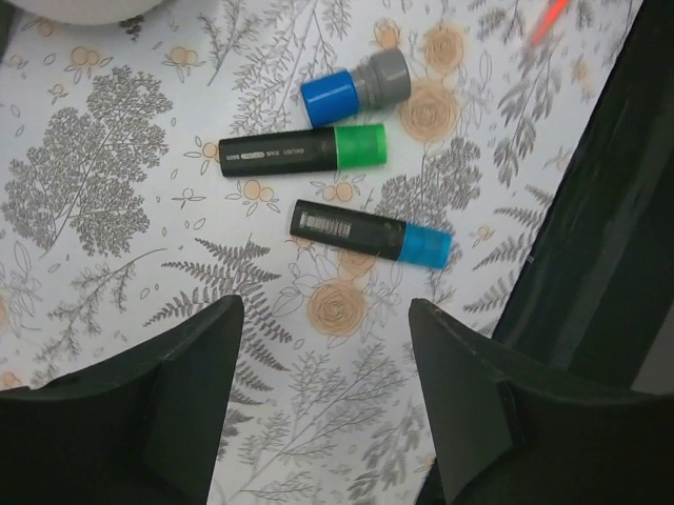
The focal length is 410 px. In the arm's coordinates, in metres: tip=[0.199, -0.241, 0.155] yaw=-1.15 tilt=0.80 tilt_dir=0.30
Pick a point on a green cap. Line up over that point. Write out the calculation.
Green cap: pixel (361, 144)
Spot straight below the gripper: (303, 266)
Error right in the picture ≈ 0.034 m
Error up in the picture ≈ 0.079 m
Picture right, in the arm's axes = (cos(yaw), sin(yaw)) = (cos(-1.15), sin(-1.15)) = (0.408, -0.913)
Picture up, in the arm's axes = (-sin(yaw), cos(yaw)) = (0.913, 0.408)
Move = error right × picture right + error up × picture up = 0.034 × (0.408, -0.913) + 0.079 × (0.913, 0.408) = (0.086, 0.001) m
New position = tip + move = (0.199, -0.241) + (0.086, 0.001) = (0.285, -0.240) m
Distance to move = √(0.086² + 0.001²) = 0.086 m
Lined up before the move (within 0.02 m)? 0.086 ≥ 0.02, so no
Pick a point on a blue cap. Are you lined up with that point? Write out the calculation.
Blue cap: pixel (331, 97)
Spot straight below the gripper: (303, 266)
Error right in the picture ≈ 0.014 m
Error up in the picture ≈ 0.104 m
Picture right, in the arm's axes = (cos(yaw), sin(yaw)) = (cos(-1.15), sin(-1.15)) = (0.408, -0.913)
Picture up, in the arm's axes = (-sin(yaw), cos(yaw)) = (0.913, 0.408)
Move = error right × picture right + error up × picture up = 0.014 × (0.408, -0.913) + 0.104 × (0.913, 0.408) = (0.101, 0.030) m
New position = tip + move = (0.199, -0.241) + (0.101, 0.030) = (0.300, -0.211) m
Distance to move = √(0.101² + 0.030²) = 0.105 m
Lined up (within 0.02 m)? 0.105 ≥ 0.02, so no
